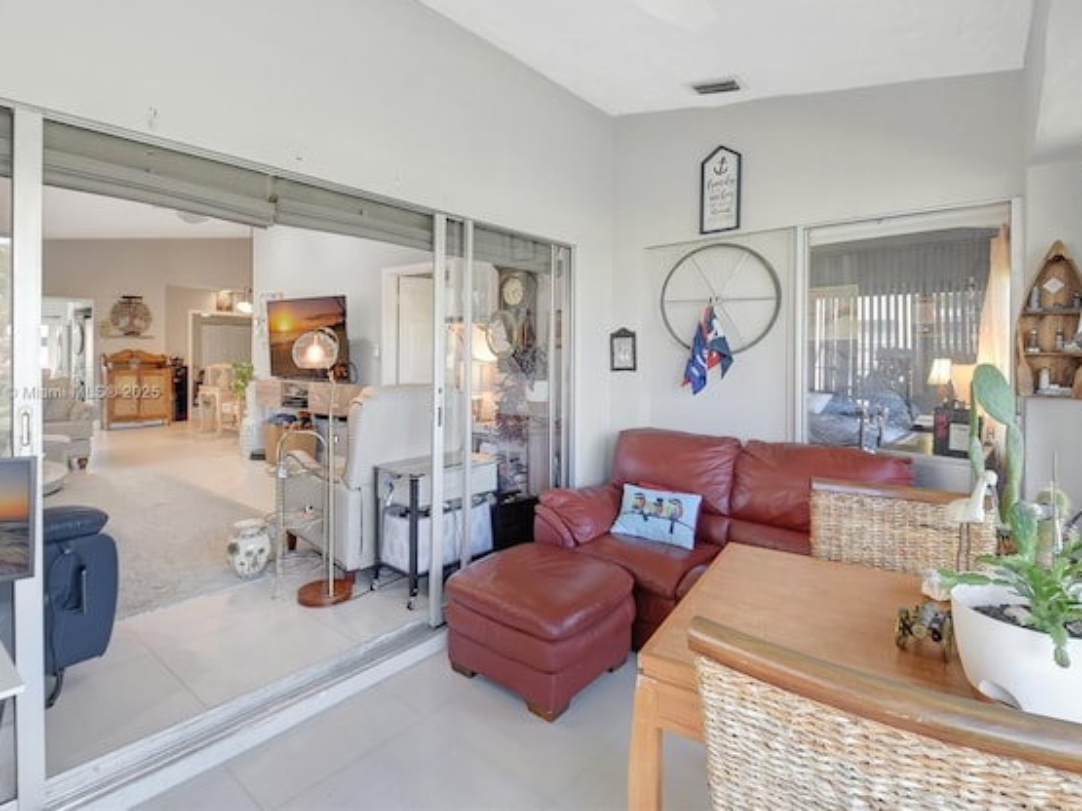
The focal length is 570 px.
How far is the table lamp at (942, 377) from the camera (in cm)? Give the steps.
Edges: (939, 357), (940, 402)
Actual span ≈ 23.0 cm
Apparent span = √((940 − 939)² + (402 − 357)²) = 45 px
Depth = focal length × actual span ÷ apparent span = 570 × 23.0 ÷ 45 = 291.3 cm
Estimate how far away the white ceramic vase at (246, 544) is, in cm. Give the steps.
Edges: (248, 518), (248, 578)
Actual span ≈ 35.6 cm
Apparent span = 578 − 518 = 60 px
Depth = focal length × actual span ÷ apparent span = 570 × 35.6 ÷ 60 = 338.2 cm
